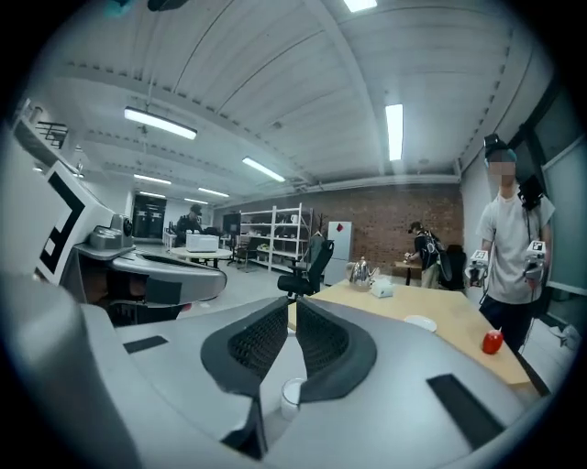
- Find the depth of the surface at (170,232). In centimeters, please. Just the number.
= 457
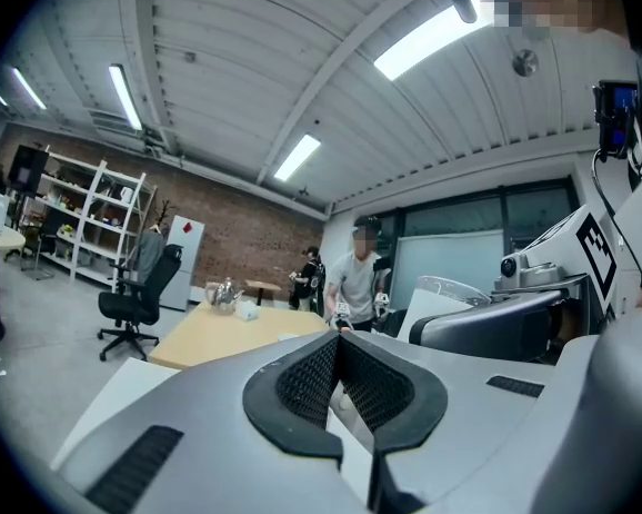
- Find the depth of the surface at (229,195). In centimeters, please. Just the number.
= 315
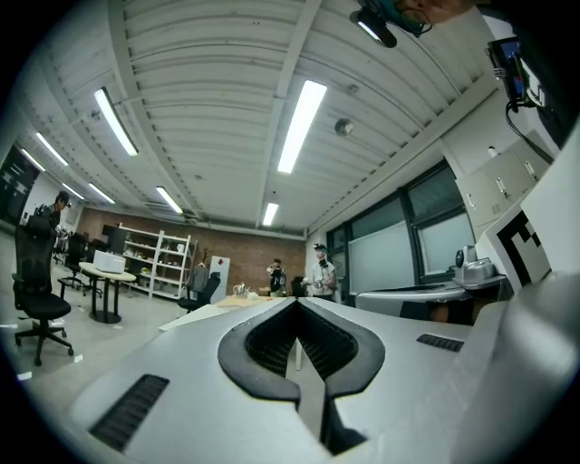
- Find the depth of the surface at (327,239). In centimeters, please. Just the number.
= 420
